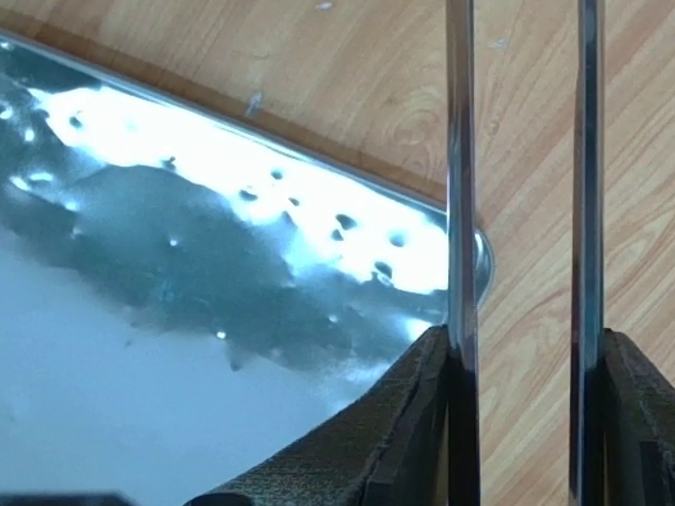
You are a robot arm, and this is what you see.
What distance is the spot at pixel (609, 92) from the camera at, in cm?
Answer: Maybe 26.5 cm.
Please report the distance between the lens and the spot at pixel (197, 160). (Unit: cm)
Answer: It's about 27.8 cm away.
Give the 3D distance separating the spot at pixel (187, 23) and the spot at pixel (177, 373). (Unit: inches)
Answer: It's about 4.8 in.
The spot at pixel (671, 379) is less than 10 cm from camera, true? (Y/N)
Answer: N
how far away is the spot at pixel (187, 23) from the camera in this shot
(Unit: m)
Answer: I'd estimate 0.262 m.
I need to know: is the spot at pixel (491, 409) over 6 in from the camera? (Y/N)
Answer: Y
